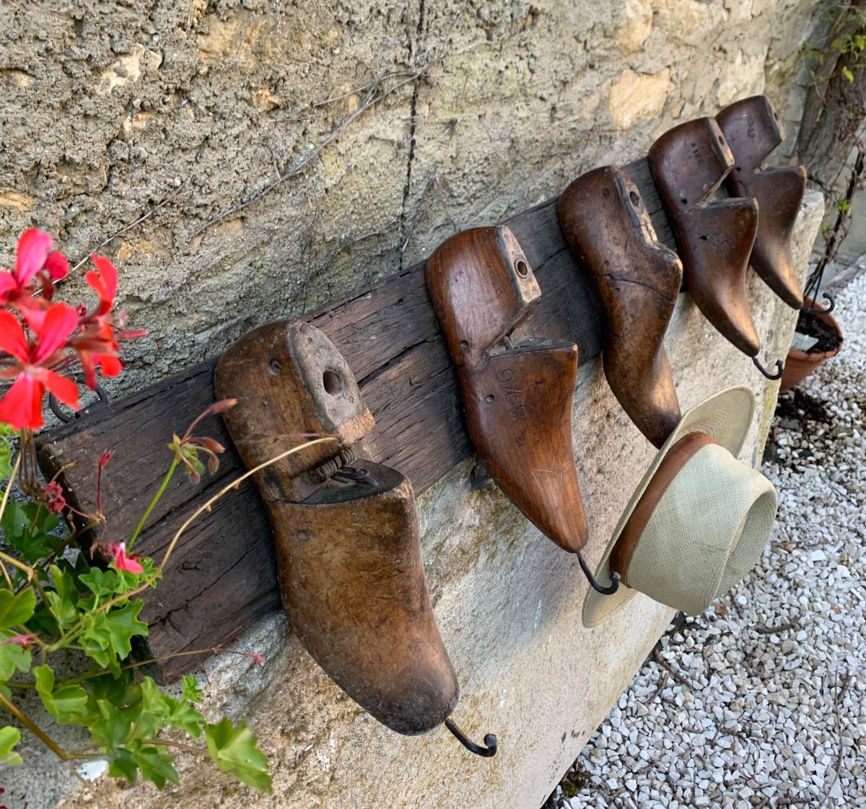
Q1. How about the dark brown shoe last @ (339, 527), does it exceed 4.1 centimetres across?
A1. Yes

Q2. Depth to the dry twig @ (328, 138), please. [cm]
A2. 85

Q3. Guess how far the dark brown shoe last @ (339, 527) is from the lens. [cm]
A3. 70

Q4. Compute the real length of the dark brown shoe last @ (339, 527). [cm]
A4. 26

